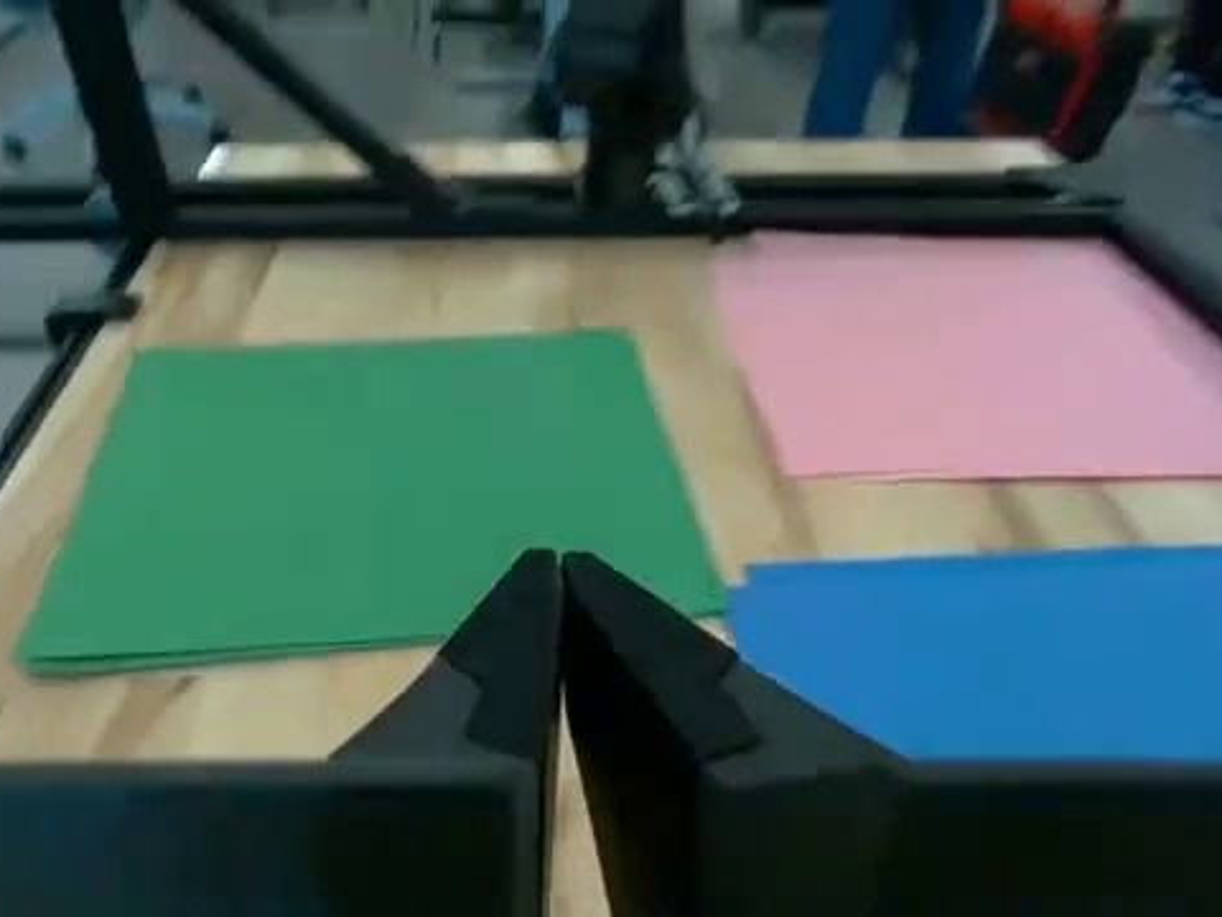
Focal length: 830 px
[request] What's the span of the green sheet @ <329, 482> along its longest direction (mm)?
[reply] 309 mm
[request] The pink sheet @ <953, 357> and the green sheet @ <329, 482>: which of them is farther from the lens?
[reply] The pink sheet
